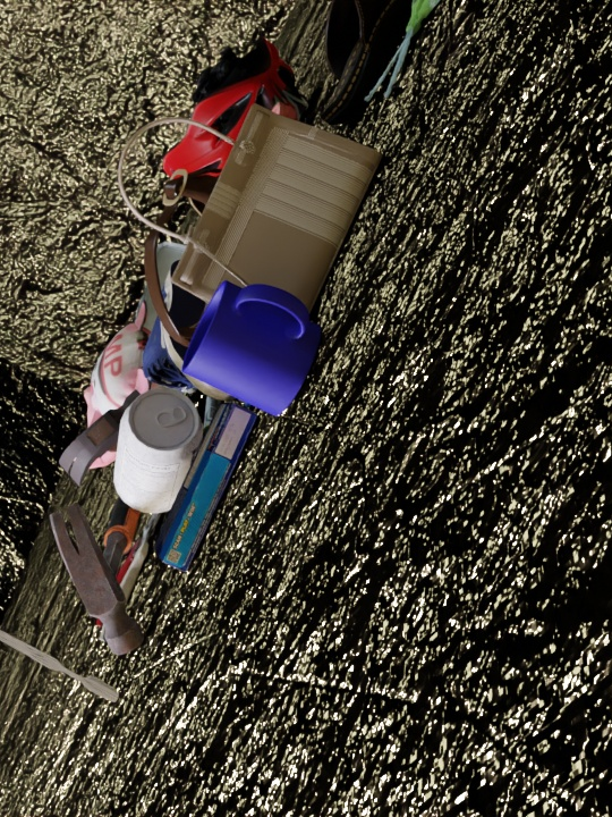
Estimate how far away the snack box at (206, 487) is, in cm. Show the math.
Edges: (241, 405), (165, 565)
True span ≈ 15.6 cm
Span in pixels = √((241 - 165)² + (565 - 405)²) = 177 px
Focal length ≈ 1040 px
Distance = focal length · true span / span in pixels = 1040 · 15.6 / 177 = 91.7 cm
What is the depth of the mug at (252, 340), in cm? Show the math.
Edges: (201, 317), (310, 368)
True span ≈ 9.4 cm
Span in pixels = √((310 - 201)² + (368 - 317)²) = 120 px
Distance = focal length · true span / span in pixels = 1040 · 9.4 / 120 = 81.5 cm
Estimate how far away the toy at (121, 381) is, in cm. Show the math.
Edges: (141, 300), (91, 467)
True span ≈ 20.8 cm
Span in pixels = √((141 - 91)² + (467 - 300)²) = 174 px
Distance = focal length · true span / span in pixels = 1040 · 20.8 / 174 = 124.3 cm
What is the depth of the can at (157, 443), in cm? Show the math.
Edges: (175, 390), (131, 508)
True span ≈ 12.3 cm
Span in pixels = √((175 - 131)² + (508 - 390)²) = 126 px
Distance = focal length · true span / span in pixels = 1040 · 12.3 / 126 = 101.5 cm
